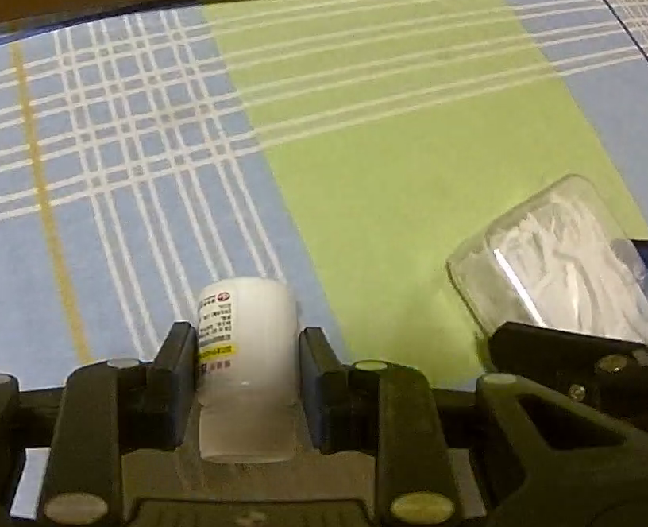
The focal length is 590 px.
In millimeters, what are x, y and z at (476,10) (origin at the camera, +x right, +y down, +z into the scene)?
(74, -115, 253)

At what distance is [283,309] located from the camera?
0.150 m

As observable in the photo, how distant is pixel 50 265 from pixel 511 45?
0.214 metres

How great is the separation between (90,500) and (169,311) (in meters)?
0.115

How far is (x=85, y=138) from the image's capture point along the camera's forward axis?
7.37 inches

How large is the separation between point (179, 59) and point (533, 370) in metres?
0.163

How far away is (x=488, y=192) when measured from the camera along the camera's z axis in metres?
0.217

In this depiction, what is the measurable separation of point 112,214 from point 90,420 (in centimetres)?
11.2

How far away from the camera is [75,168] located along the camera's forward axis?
0.183 metres

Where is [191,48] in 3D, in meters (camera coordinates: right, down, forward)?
(-0.049, -0.081, 0.209)

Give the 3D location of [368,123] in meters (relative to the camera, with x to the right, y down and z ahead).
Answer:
(0.017, -0.051, 0.216)

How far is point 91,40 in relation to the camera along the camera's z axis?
0.201m

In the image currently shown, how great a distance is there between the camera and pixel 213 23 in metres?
0.216

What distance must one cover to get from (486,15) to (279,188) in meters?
0.140

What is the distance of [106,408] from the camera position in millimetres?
86

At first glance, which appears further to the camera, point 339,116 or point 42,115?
point 339,116

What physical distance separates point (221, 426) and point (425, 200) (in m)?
0.111

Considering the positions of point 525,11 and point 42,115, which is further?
point 525,11

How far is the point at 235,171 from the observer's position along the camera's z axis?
19.6 centimetres

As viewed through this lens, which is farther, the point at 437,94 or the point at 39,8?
the point at 437,94

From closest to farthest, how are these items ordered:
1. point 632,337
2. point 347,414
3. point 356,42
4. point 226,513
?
point 226,513 → point 347,414 → point 632,337 → point 356,42

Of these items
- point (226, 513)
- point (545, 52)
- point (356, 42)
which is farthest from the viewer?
point (545, 52)

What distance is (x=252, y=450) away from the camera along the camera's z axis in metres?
0.140
